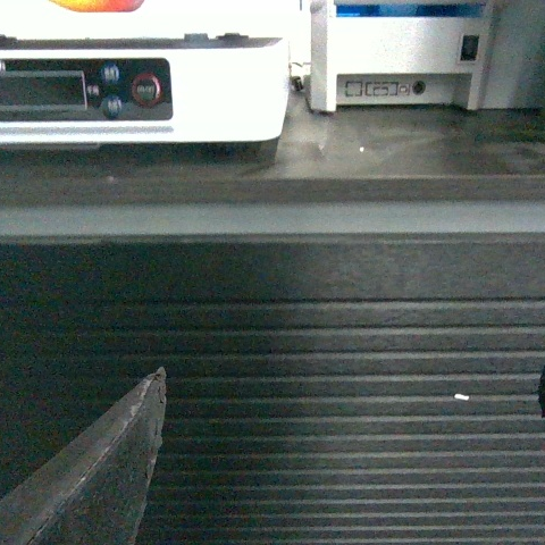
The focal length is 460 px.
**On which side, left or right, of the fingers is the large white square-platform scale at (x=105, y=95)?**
left

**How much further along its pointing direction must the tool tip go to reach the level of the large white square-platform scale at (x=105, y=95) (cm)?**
21.6 cm

